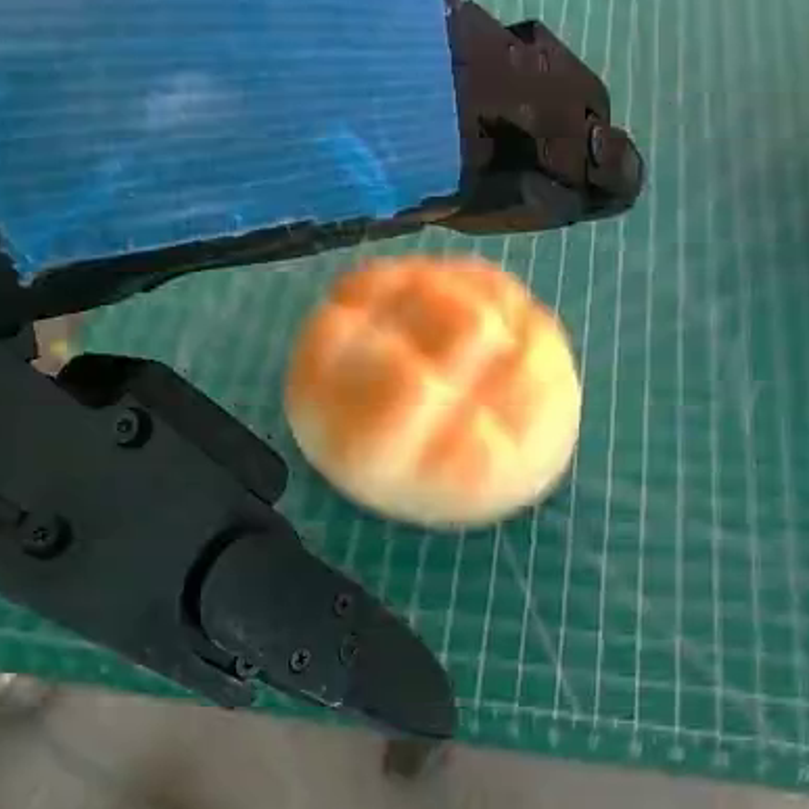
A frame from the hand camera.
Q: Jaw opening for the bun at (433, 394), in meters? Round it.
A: 0.07
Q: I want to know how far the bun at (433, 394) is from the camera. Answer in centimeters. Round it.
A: 19
